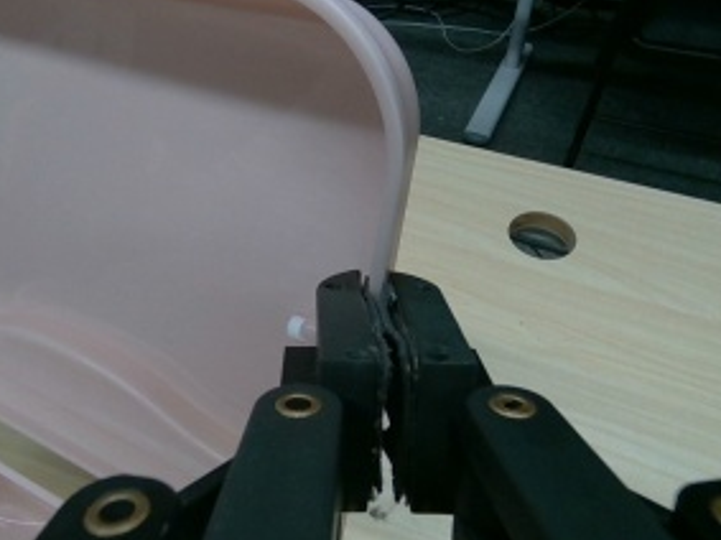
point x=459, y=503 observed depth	78 millimetres
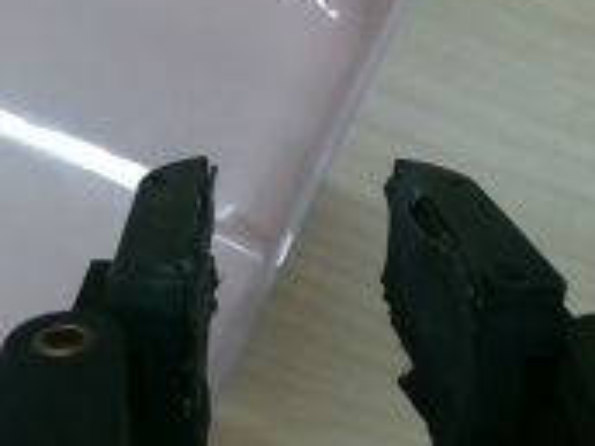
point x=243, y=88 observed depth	242 millimetres
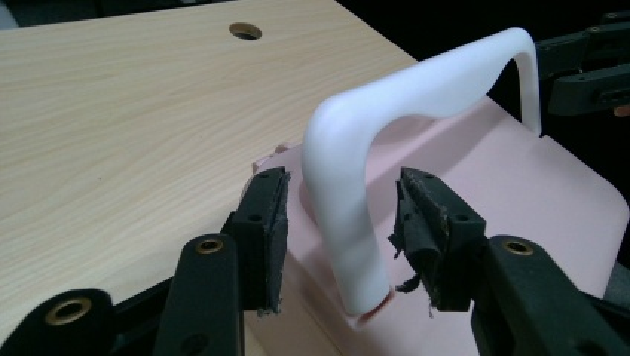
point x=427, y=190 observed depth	87 millimetres
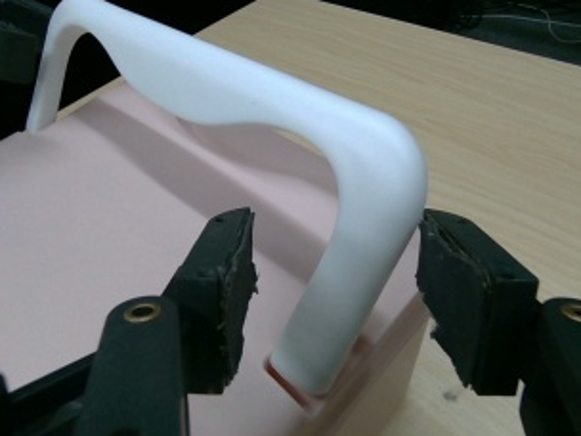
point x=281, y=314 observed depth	120 millimetres
